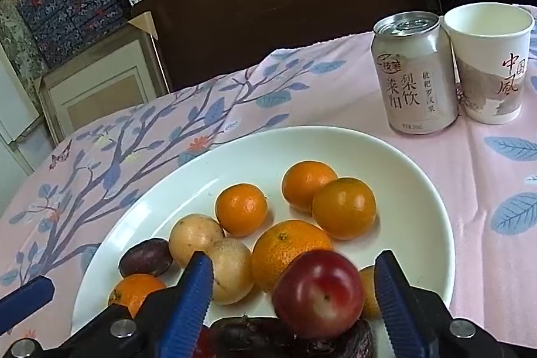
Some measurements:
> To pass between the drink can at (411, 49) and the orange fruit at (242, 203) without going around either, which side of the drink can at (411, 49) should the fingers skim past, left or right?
Left.
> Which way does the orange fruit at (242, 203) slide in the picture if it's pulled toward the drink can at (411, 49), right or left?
Right.
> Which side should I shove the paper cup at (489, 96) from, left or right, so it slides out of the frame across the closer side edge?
Left.
